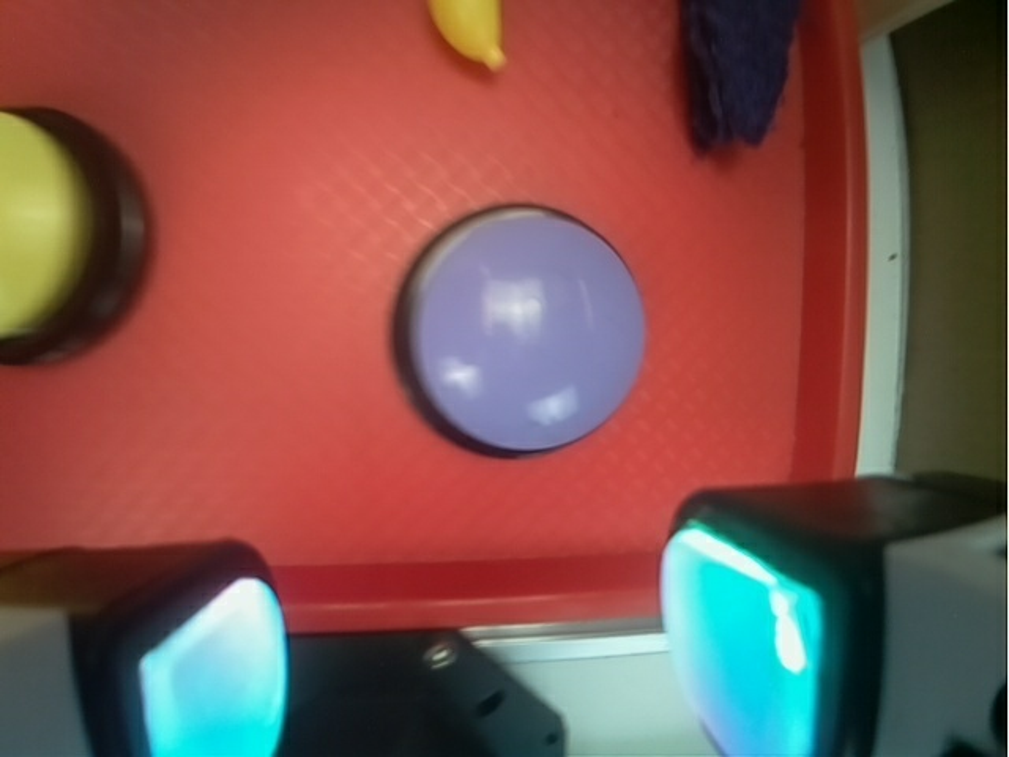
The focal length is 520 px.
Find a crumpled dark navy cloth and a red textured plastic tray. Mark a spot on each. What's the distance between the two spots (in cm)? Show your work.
Crumpled dark navy cloth: pixel (738, 73), depth ≈ 17.0 cm
Red textured plastic tray: pixel (282, 363), depth ≈ 18.0 cm
Offset in the image plane ≈ 18.6 cm
Depth offset = 18.0 − 17.0 = 1.0 cm
Total distance = √(offset in the image plane² + depth offset²) = √(18.6² + 1.0²) = 18.6 cm
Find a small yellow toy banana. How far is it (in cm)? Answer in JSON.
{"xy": [470, 30], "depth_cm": 16.2}
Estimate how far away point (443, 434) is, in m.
0.184
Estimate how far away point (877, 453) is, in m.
0.223
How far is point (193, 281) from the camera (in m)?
0.172
